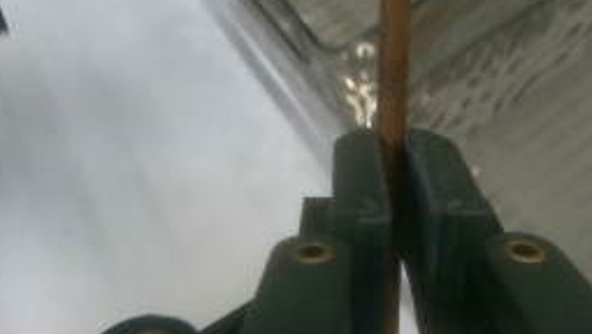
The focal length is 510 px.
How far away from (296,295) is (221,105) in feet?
0.810

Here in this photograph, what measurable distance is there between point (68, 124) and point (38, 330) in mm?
120

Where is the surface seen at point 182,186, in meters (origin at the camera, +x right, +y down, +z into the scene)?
(-0.061, 0.010, 0.282)

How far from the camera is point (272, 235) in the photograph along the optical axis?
0.257 meters

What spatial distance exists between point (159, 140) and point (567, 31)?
0.735 feet

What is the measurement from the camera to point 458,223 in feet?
0.234

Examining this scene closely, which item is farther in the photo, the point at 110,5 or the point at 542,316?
the point at 110,5

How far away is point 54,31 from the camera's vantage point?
36.0 cm

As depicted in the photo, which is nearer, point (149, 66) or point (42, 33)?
point (149, 66)

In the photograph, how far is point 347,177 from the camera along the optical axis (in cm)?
8.2

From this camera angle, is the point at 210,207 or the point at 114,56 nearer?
the point at 210,207

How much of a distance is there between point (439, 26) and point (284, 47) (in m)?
0.097

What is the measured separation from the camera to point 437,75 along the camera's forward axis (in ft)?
0.618

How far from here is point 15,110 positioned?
33.5 cm

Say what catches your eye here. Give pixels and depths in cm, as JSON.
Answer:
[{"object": "chopstick", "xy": [393, 19], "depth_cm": 8.9}]

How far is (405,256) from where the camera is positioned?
0.093 m

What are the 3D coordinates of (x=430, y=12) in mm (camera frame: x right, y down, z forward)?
(58, -67, 209)

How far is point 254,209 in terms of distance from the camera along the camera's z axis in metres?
0.266
